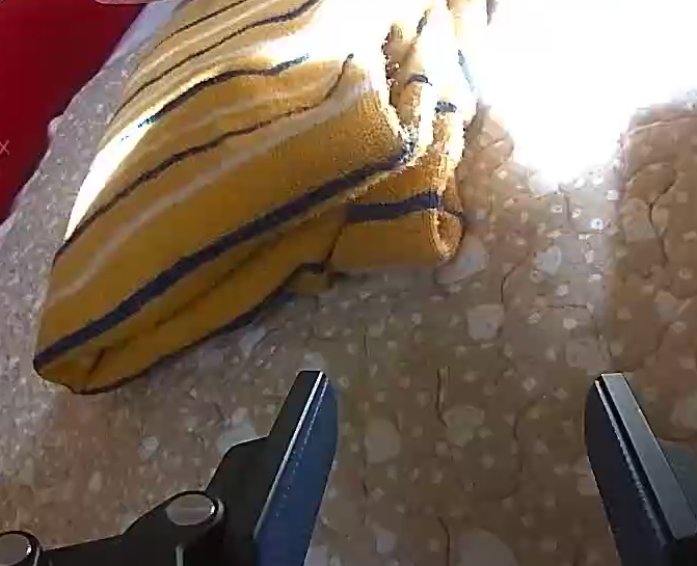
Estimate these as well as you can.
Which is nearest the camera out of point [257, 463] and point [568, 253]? Going with point [257, 463].
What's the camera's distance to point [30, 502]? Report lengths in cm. 29.0 cm from the camera.
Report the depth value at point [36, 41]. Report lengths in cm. It's 78.8 cm away.
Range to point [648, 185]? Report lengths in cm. Point [648, 185] sits about 16.6 cm away.
